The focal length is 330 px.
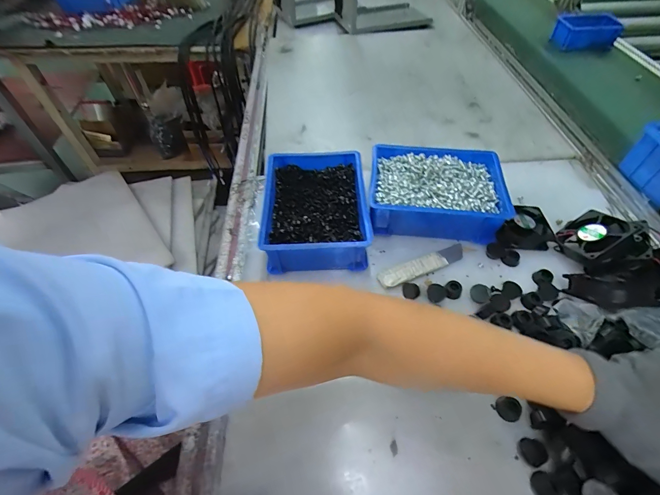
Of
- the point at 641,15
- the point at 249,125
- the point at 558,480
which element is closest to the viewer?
the point at 558,480

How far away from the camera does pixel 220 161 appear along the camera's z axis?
4.096 ft

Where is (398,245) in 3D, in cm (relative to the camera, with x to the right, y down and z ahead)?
(10.3, -0.3, 49.1)

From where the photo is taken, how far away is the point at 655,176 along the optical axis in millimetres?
519

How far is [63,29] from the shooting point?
90.4 cm

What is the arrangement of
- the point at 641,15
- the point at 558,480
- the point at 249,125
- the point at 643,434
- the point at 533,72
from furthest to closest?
the point at 641,15
the point at 533,72
the point at 249,125
the point at 558,480
the point at 643,434

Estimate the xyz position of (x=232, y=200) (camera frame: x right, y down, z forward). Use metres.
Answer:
(-0.163, -0.080, 0.545)

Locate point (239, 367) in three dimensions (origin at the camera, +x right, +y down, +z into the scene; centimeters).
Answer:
(-4.6, 6.2, 16.8)

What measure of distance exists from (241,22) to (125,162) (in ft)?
2.21

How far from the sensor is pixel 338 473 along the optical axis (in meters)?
0.32

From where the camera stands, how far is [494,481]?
309 millimetres

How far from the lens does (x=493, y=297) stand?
0.42 metres

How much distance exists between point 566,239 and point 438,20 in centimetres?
90.0

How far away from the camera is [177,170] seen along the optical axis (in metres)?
1.29

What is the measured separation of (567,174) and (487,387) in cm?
48.5

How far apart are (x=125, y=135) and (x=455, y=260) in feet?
4.13

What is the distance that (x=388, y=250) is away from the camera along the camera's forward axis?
48.4cm

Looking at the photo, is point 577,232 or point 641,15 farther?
point 641,15

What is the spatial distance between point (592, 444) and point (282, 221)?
1.338ft

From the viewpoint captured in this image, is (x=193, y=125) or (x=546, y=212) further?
(x=193, y=125)

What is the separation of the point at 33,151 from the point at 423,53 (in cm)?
131.4

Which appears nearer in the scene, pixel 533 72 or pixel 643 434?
pixel 643 434

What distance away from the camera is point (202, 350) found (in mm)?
155
